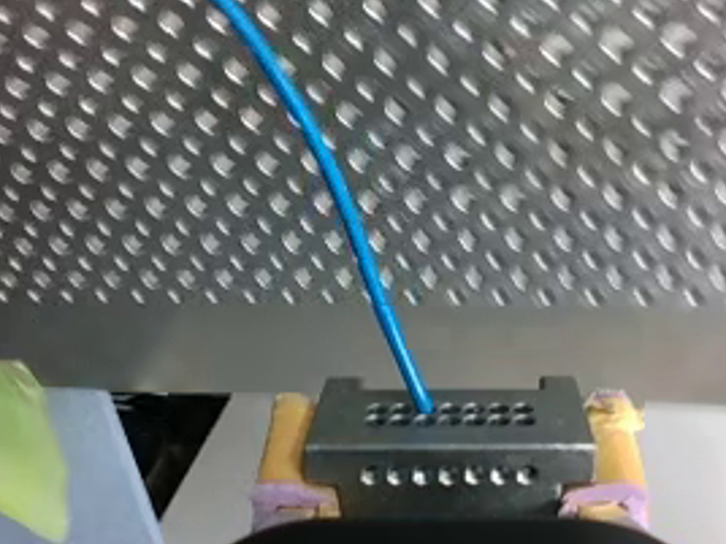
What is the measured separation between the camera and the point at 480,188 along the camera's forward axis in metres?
0.317

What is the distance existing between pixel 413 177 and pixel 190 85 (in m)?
0.092

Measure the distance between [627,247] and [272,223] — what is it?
152 mm

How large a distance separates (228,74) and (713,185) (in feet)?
0.607

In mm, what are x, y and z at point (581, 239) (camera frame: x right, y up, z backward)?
(87, 13, -319)

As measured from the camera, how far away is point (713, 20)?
0.832 ft

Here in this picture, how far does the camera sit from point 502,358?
369 mm

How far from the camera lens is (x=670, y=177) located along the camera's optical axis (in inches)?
11.45

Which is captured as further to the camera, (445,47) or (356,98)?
(356,98)

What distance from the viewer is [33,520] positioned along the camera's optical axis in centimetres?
48.9

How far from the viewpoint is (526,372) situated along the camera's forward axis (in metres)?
0.369

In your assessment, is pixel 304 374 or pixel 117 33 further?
pixel 304 374

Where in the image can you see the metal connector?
[448,428]

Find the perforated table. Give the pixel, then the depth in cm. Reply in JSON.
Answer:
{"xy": [702, 163], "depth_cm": 28.5}

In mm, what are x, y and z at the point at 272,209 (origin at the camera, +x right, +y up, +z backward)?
(-38, 26, -354)

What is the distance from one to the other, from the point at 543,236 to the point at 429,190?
4.9 centimetres

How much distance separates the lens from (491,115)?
29.7cm

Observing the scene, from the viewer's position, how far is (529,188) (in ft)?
1.020

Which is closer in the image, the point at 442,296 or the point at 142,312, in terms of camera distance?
the point at 442,296

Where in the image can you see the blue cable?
[323, 163]
